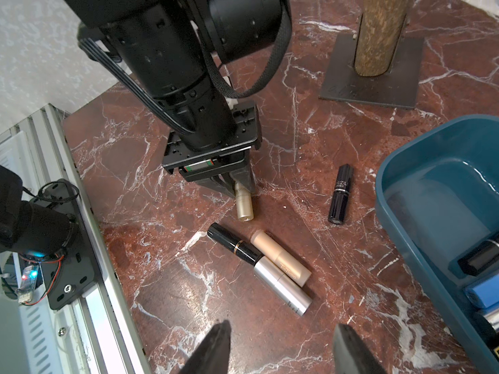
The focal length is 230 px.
<question>On which side of the silver tube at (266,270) does the gripper appear in the picture, right or left?</question>
<answer>Right.</answer>
<question>Which direction, right or left, gets the silver tube over to the teal storage box at (475,176)?</question>
<answer>Right.</answer>
<question>In the image, to move the silver tube to the teal storage box at (475,176), is the direction down or up?</question>
<answer>Up.</answer>
